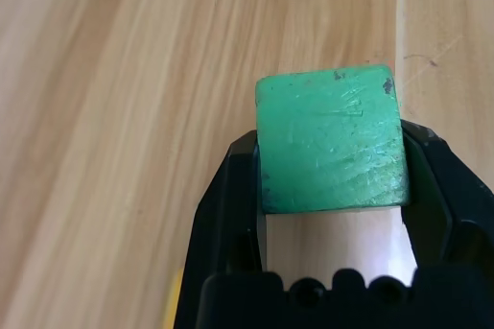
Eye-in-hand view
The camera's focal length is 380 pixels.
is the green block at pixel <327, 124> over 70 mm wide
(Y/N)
N.
